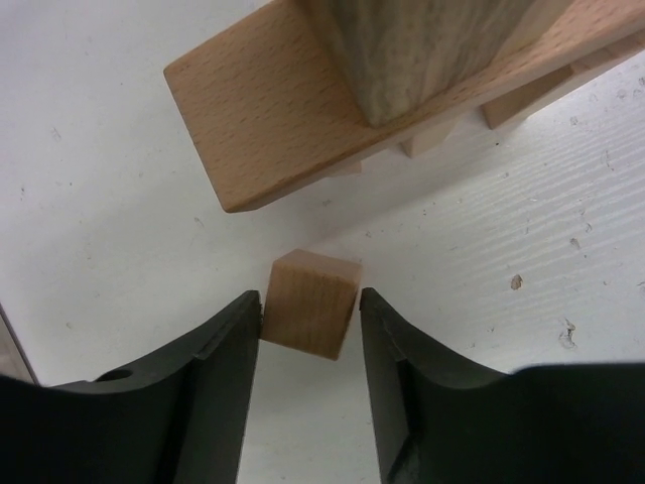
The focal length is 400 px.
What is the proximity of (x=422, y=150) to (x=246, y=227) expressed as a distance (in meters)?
0.08

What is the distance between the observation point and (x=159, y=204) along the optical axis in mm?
175

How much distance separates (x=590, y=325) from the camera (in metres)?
0.15

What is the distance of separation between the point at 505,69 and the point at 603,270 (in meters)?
0.12

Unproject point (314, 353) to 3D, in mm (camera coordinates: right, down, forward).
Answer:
(-3, 39, 145)

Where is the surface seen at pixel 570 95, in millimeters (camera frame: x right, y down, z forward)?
(85, -52, 137)

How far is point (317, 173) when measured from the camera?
7.1cm

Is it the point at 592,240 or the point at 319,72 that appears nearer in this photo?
the point at 319,72

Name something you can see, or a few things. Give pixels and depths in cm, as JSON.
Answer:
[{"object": "small light-tan wooden cube", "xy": [307, 312], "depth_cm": 14.1}, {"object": "white table", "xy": [111, 203], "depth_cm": 18.0}, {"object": "tan block tower", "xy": [292, 111], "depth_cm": 6.7}]

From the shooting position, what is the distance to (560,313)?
0.15 m

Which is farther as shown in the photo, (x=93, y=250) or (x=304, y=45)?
(x=93, y=250)

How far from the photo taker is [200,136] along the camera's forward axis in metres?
0.07

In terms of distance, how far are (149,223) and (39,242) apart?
2.45 inches

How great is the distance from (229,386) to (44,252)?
0.15 m

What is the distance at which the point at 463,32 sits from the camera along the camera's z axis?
0.157ft

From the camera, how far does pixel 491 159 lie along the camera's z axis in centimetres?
14.5

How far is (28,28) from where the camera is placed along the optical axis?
0.18 meters

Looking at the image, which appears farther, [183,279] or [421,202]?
[183,279]
